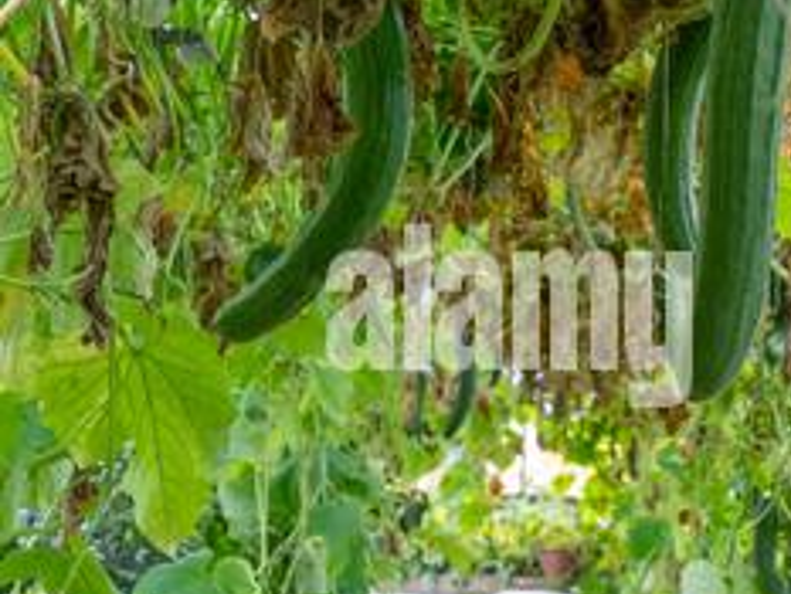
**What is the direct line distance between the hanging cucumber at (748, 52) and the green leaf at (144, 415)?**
0.64 m

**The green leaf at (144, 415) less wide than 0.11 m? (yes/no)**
no

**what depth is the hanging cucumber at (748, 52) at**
1.59 m

